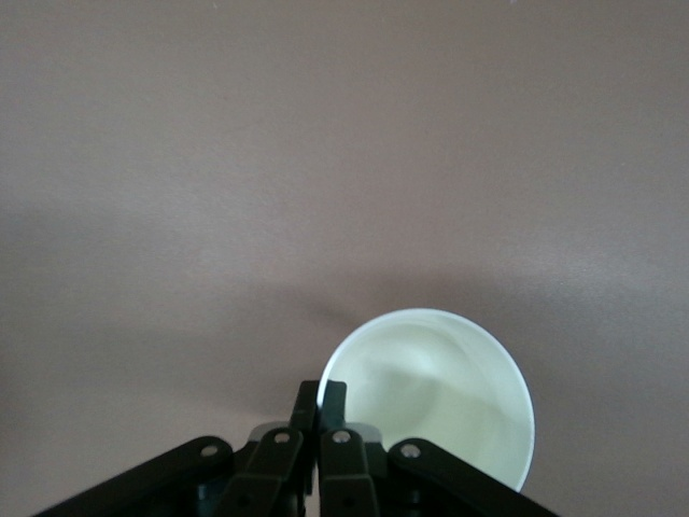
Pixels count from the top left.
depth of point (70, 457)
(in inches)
9.6 inches.
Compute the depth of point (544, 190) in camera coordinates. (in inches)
9.6 inches.
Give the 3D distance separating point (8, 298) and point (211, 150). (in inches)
5.8 inches.
